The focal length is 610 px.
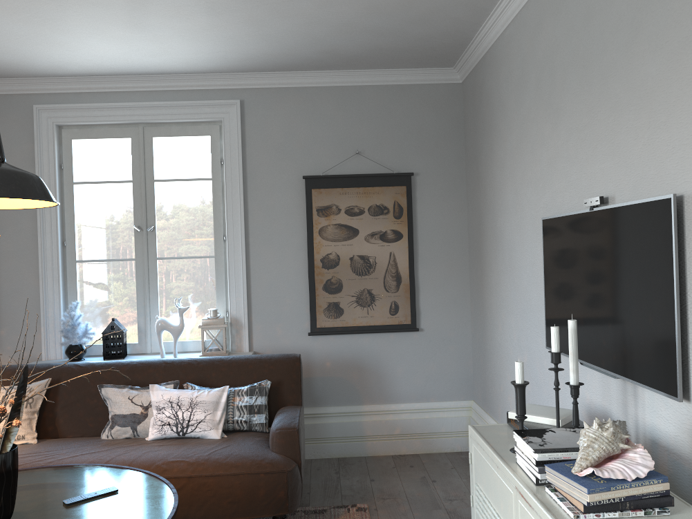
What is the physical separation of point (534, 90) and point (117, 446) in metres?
2.84

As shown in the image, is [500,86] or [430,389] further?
[430,389]

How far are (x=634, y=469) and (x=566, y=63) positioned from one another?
5.68 ft

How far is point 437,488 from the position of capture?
373 cm

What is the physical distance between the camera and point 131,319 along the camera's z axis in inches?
172

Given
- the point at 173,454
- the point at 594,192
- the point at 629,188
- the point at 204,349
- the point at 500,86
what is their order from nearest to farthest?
the point at 629,188, the point at 594,192, the point at 173,454, the point at 500,86, the point at 204,349

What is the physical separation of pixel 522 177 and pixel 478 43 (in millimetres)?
1078

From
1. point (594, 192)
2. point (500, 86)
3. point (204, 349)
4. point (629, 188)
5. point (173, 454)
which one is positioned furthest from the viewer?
point (204, 349)

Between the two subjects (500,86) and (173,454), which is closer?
(173,454)

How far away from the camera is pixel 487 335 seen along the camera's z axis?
158 inches

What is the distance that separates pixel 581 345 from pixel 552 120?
1.02m

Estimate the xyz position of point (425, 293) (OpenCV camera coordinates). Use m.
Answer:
(0.57, 0.24, 4.42)

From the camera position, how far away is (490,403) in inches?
157

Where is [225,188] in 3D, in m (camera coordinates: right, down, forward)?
(-0.85, -0.51, 4.35)

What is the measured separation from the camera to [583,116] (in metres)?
2.45

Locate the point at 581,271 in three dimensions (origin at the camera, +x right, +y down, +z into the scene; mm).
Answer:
(933, 46, 2428)

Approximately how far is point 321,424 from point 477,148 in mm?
2197

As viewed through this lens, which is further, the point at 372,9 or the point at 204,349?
the point at 204,349

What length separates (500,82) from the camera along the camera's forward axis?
11.6 feet

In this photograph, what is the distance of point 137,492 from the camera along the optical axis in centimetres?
252

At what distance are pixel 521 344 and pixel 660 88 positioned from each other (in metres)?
1.73

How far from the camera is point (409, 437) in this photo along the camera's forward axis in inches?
172

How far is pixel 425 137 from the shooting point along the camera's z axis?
4419 mm
